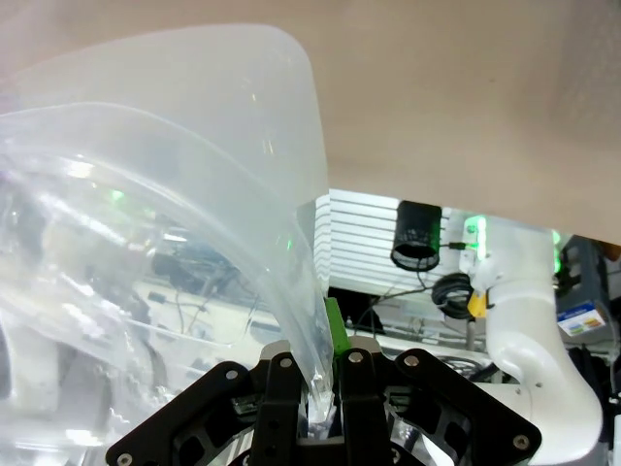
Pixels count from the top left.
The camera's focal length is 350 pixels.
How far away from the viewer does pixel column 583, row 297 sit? About 1211 mm.
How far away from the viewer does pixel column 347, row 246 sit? About 737 mm.
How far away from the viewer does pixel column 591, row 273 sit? About 1235 mm.
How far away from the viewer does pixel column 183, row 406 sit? About 89 mm.
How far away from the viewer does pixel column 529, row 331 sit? About 390 mm.
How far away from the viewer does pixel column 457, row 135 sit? About 303 mm.
